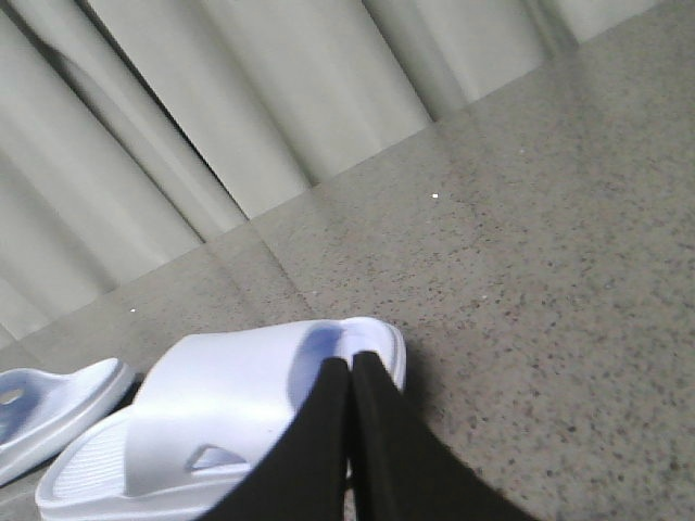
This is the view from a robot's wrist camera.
### For the slipper @ column 213, row 406, give the up-or-down offset from the gripper's boresight in the wrist image.
a. up: 0.078 meters b. down: 0.078 meters
b

### how far forward must the claw go to be level with the slipper @ column 213, row 406
a. 0.100 meters b. 0.304 meters c. 0.175 meters d. 0.530 meters
a

### Does the slipper @ column 213, row 406 appear on the left or right relative to the tool tip?
a. right b. left
b

